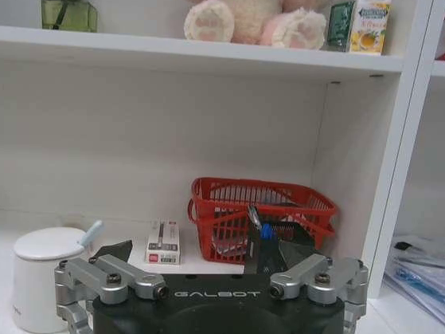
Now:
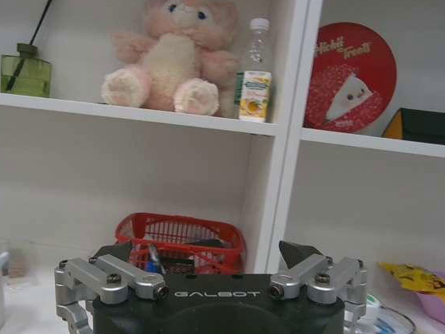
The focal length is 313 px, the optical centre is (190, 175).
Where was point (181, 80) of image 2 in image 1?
[268, 16]
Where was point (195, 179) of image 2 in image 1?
[263, 138]
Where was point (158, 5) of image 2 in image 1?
out of view
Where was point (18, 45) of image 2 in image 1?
out of view
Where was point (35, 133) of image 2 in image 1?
[81, 93]
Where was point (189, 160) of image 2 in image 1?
[256, 117]
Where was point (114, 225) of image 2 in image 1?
[173, 192]
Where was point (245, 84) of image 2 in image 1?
[359, 12]
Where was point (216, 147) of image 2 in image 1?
[286, 101]
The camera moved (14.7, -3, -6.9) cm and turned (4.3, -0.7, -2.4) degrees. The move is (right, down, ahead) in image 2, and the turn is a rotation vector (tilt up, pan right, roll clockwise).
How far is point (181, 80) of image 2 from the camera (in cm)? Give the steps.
In image 1: (268, 16)
Lens distortion: small
Corrected for the turn = (268, 16) rotated by (-4.3, 0.7, 2.4) degrees = (275, 47)
Parallax in x = 275 - 181 = 94 px
Pixels from centre = 275 - 190 = 85 px
Depth = (focal length · move right - pixels from centre · move ahead) / parallax = (313 · 14.7 - 85 · (-6.9)) / 94 = (4601.1 - (-586.5)) / 94 = 5187.6 / 94 = 55.2 cm
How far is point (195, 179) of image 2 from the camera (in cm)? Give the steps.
In image 1: (263, 138)
Lens distortion: small
Corrected for the turn = (263, 138) rotated by (-4.3, 0.7, 2.4) degrees = (268, 165)
Parallax in x = 268 - 195 = 73 px
Pixels from centre = 268 - 190 = 78 px
Depth = (focal length · move right - pixels from centre · move ahead) / parallax = (313 · 14.7 - 78 · (-6.9)) / 73 = (4601.1 - (-538.2)) / 73 = 5139.3 / 73 = 70.4 cm
